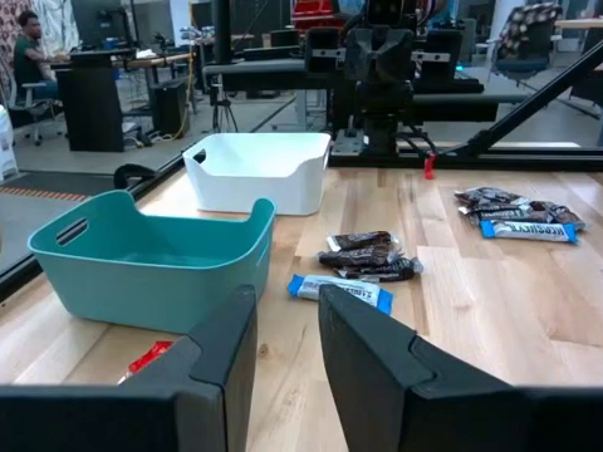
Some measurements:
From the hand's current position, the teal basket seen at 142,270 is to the left.
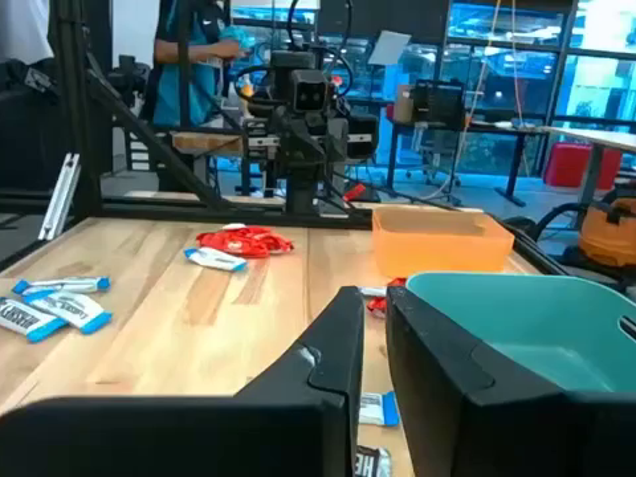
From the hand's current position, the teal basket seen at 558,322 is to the right.
